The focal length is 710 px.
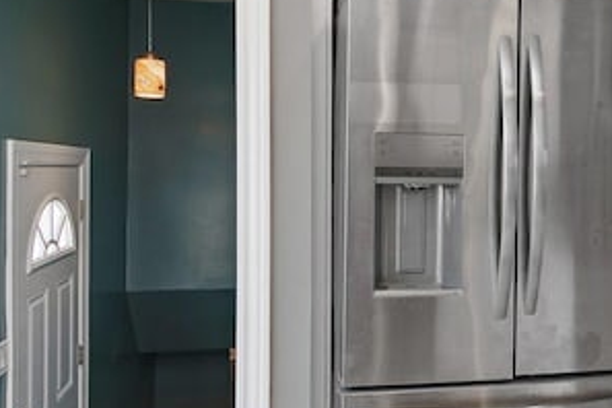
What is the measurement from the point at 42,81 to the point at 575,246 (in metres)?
2.14

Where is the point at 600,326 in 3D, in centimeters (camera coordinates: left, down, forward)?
(-84, 35, 197)

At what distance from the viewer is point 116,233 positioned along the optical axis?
15.7 feet

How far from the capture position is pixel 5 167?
8.35 feet

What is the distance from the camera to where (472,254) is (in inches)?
74.2

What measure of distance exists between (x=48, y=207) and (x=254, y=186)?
1.42 m

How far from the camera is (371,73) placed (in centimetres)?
184

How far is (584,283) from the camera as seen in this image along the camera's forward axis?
1941mm

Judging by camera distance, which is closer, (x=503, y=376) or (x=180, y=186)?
(x=503, y=376)

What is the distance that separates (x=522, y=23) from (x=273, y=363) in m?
1.16

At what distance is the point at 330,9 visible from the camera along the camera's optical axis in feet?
7.09

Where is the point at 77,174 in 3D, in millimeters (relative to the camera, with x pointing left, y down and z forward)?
(1095, -150, 3562)

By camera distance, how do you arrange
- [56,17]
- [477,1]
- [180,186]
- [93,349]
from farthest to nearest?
[180,186] > [93,349] > [56,17] > [477,1]

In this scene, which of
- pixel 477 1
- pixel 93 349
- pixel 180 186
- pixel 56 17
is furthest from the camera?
pixel 180 186

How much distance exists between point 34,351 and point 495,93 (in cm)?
201

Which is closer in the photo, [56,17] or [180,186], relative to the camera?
[56,17]

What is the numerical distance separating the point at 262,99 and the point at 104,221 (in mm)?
2658

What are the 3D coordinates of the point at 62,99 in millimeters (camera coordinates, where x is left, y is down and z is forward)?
(1068, -467, 3256)

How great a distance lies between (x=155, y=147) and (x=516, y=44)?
3765 mm

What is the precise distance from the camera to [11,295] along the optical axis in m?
2.58

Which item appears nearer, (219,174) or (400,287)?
(400,287)

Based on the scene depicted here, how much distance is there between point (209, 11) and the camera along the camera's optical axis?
528cm

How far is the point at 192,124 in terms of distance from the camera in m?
5.32
